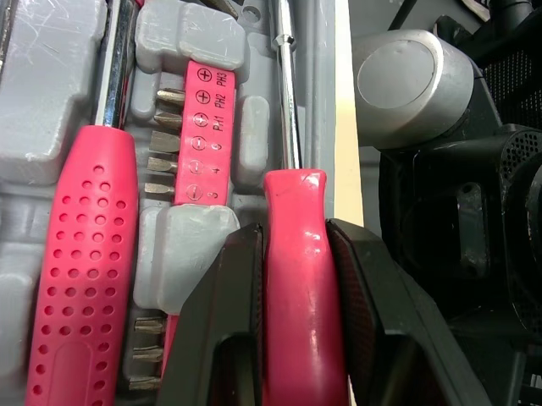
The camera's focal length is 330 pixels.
measured depth of the long-shafted driver seen at x=295, y=339: 0.074 m
the point at x=130, y=127/the point at x=96, y=274 farther from lens: The point at x=130, y=127
distance from camera to the point at x=50, y=55: 0.095 m
distance from camera to the point at x=32, y=61: 0.093 m
dist the point at x=50, y=55 to the long-shafted driver seen at x=295, y=339: 0.103 m
less depth (the point at x=449, y=60 vs the point at x=301, y=279): The point at x=301, y=279
